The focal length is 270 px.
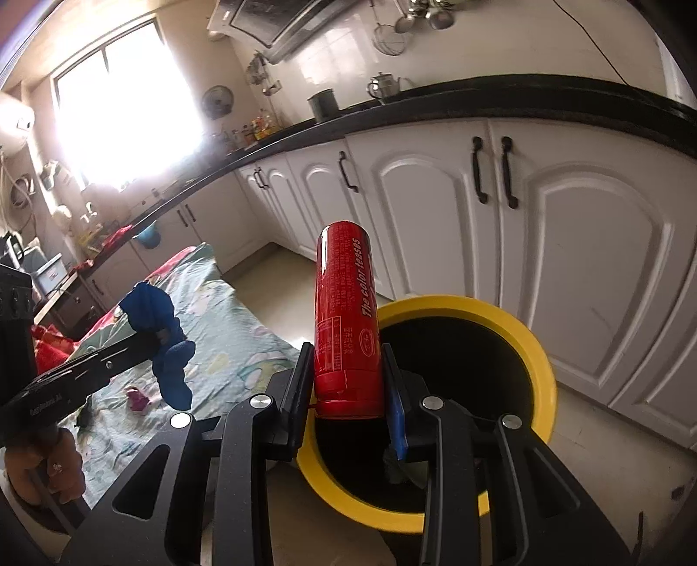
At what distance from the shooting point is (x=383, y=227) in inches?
29.95

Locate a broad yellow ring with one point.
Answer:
(540, 362)

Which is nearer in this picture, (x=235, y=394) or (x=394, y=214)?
(x=235, y=394)

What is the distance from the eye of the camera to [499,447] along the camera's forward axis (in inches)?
2.37

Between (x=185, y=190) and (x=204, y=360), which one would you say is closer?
(x=204, y=360)

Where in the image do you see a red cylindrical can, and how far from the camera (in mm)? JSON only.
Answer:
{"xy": [346, 318], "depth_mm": 105}

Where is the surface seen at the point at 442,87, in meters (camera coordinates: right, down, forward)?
(0.375, -0.779, 0.783)

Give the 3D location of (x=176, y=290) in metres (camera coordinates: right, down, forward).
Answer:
(-0.383, 0.009, 0.517)

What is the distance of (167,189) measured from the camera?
1.649 meters

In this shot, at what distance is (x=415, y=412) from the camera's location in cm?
7.8

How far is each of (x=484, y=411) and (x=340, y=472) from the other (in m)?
0.234

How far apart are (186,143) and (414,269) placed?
2.103m

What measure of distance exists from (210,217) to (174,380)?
1.705 meters

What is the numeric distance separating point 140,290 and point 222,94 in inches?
95.48

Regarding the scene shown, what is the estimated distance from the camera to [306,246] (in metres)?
1.377

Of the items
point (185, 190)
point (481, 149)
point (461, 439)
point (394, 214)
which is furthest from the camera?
point (185, 190)

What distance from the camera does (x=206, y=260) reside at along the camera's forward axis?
62.2 centimetres

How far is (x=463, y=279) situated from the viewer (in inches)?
24.58

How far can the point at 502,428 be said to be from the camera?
0.207 ft
